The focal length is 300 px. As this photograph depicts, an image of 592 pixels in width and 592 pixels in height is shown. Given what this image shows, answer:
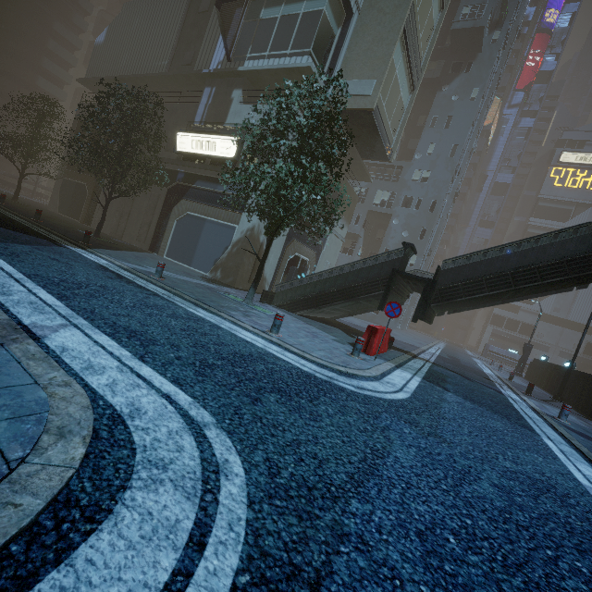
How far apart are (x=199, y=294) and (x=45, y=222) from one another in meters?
11.9

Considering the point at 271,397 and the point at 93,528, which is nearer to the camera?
the point at 93,528

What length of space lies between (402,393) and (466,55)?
4022 cm

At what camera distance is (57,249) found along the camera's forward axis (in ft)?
29.8

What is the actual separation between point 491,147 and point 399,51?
57.7m

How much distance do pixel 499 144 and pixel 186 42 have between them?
214 ft

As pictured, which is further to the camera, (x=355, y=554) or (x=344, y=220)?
(x=344, y=220)

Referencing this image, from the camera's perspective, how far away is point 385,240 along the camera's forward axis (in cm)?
3291

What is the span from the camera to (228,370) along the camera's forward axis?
424 centimetres

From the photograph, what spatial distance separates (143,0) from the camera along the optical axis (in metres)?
23.6

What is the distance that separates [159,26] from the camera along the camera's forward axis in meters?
22.1

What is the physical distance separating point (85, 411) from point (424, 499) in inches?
120

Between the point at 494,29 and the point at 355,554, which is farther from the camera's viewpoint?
the point at 494,29

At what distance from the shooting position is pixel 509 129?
2377 inches

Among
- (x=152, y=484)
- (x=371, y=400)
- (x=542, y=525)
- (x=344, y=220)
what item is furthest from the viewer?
(x=344, y=220)

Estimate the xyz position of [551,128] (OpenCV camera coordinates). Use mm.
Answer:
(67991, -44631, 78688)

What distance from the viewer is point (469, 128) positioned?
99.2ft

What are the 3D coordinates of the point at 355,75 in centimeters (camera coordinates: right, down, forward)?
(351, -1297, 1741)

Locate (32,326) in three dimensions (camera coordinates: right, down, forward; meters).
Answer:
(-3.17, 0.36, 3.56)

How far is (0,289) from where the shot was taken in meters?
4.29

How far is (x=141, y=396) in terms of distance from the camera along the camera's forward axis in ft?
9.30

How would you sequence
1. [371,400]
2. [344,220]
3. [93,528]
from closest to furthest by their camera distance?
[93,528] < [371,400] < [344,220]

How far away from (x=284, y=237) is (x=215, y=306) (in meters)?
10.9
